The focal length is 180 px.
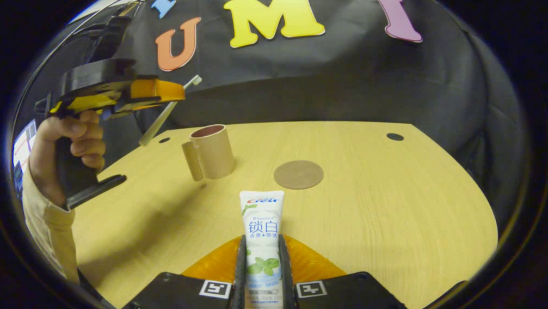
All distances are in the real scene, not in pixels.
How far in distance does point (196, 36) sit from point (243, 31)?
0.243 m

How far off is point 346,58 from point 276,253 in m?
0.588

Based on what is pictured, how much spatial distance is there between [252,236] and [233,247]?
20 millimetres

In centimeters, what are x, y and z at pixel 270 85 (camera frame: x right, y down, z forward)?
(-0.9, -27.1, 56.7)

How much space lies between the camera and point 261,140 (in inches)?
19.40

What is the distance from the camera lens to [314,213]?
0.231 m

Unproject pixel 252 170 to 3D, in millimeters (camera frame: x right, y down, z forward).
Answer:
(-44, 38, 354)

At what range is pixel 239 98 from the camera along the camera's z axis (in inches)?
24.33

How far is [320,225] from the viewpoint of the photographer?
0.688 feet

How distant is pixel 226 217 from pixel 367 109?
1.811 ft

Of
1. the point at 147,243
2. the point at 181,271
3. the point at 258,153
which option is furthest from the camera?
the point at 258,153

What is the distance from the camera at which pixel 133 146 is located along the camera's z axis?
2.731ft

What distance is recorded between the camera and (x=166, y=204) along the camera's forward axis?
27.6cm

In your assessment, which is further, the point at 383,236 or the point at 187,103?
the point at 187,103

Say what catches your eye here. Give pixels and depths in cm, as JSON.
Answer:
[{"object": "light wood-grain desk", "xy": [378, 216], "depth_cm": 20.1}, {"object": "white toothpaste tube", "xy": [263, 243], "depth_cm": 12.0}, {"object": "beige cup", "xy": [213, 151], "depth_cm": 31.3}, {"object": "brown round coaster", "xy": [299, 175], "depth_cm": 32.1}]

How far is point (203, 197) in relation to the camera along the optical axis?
29.0 centimetres

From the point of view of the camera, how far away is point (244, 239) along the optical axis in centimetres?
12.8

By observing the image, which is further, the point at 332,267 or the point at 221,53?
the point at 221,53
